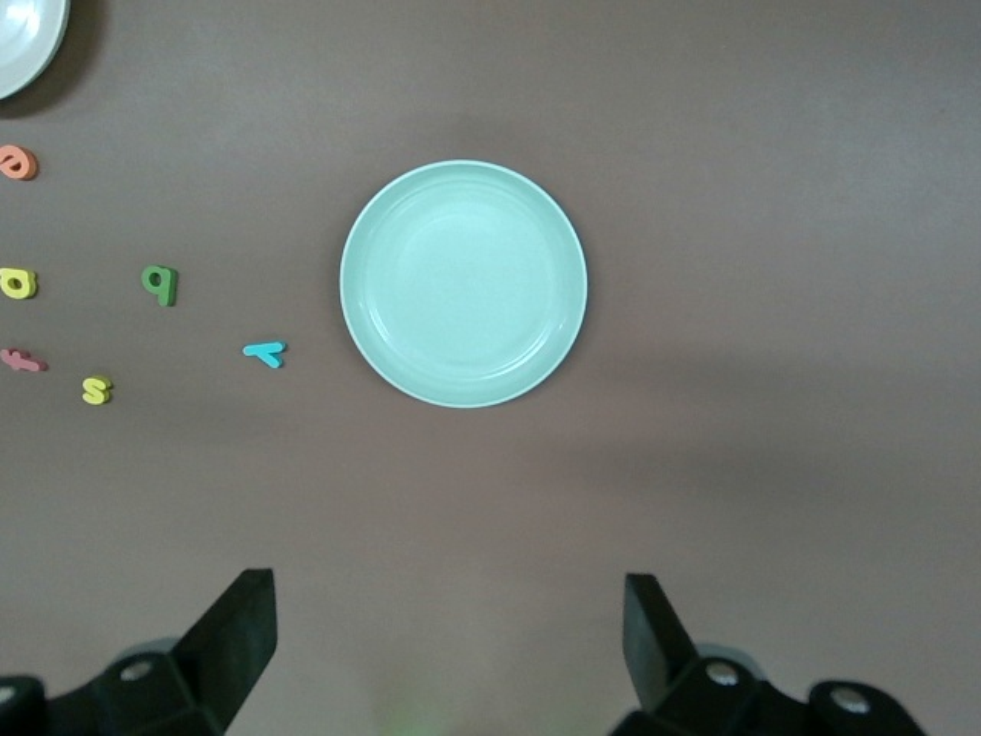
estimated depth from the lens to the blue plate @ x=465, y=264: 49.1 centimetres
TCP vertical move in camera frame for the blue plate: up
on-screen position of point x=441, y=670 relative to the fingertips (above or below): below
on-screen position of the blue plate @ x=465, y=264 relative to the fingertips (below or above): above
